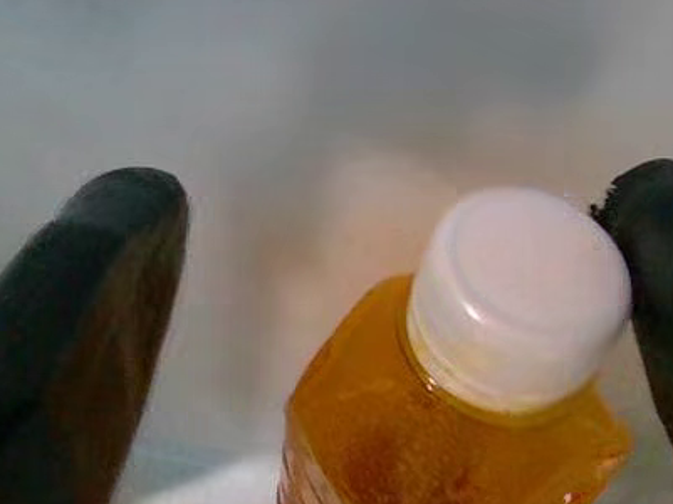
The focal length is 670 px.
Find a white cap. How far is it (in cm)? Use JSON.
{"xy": [517, 298], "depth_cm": 8.0}
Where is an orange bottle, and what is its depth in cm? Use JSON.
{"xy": [460, 454], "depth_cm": 9.0}
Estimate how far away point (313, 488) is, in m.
0.102
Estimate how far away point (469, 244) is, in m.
0.085
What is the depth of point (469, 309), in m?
0.082
